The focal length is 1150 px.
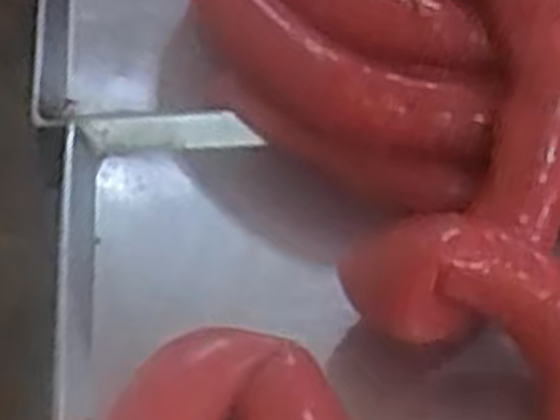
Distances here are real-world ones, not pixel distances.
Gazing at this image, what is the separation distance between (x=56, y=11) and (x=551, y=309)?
366mm

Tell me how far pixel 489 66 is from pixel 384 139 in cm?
6.6

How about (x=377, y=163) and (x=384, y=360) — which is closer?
(x=384, y=360)

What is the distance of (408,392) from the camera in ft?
1.75

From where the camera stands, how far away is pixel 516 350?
1.666 ft

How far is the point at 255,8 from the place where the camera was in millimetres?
600

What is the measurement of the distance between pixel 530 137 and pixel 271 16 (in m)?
0.15

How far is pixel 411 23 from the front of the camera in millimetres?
582

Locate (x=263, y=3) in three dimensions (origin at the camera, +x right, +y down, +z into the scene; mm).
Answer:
(-9, -106, 590)

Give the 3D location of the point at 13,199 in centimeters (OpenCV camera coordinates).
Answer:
(-37.1, -1.5, 165.9)

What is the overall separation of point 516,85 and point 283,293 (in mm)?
150

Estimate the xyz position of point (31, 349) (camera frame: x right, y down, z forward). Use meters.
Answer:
(-0.343, 0.192, 1.651)

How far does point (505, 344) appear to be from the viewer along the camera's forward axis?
0.51 meters

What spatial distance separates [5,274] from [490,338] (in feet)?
4.05

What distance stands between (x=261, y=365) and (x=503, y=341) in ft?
0.35

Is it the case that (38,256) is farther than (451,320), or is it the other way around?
(38,256)

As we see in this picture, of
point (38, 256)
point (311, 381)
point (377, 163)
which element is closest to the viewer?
point (311, 381)

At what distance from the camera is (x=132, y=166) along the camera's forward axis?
601mm

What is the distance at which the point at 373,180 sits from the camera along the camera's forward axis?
1.918 ft

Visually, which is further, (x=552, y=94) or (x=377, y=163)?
(x=377, y=163)

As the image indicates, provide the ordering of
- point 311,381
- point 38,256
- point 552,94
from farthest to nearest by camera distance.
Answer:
point 38,256 > point 552,94 > point 311,381

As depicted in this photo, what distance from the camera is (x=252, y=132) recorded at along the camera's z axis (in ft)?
2.01

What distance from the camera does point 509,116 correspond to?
54.7 centimetres
